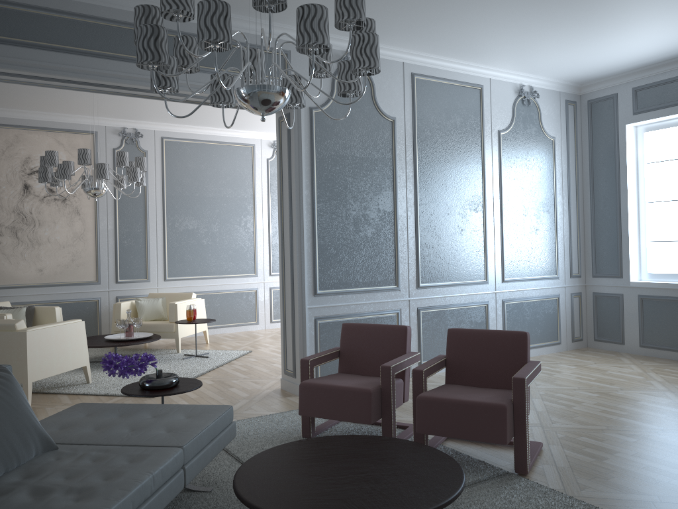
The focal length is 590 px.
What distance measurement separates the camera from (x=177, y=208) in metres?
7.59

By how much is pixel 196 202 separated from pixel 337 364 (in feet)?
13.0

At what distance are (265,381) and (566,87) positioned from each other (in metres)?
4.22

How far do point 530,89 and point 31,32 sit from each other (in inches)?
173

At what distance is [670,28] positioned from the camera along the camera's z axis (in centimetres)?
455

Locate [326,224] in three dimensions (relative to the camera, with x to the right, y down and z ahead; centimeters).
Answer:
(-10, -15, 453)

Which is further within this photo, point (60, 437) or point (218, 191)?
point (218, 191)

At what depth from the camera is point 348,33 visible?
4.50 m

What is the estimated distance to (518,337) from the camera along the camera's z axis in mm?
3164

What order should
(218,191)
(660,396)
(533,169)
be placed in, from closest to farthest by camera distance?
(660,396)
(533,169)
(218,191)

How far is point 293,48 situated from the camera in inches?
174

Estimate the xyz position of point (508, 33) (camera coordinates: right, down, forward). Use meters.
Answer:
(1.32, -1.64, 4.58)

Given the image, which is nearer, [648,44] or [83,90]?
[83,90]

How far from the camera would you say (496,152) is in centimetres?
553

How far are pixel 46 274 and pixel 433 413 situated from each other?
5.51 m

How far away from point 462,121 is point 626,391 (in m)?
2.60

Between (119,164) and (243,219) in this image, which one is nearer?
(119,164)

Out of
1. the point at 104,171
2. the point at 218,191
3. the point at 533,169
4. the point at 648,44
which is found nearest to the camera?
the point at 648,44

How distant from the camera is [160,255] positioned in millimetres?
7466

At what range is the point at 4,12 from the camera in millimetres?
3415

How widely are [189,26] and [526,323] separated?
3995 millimetres

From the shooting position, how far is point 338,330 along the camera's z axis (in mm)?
4572

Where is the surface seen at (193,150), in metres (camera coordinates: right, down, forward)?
(-1.91, -1.23, 7.72)
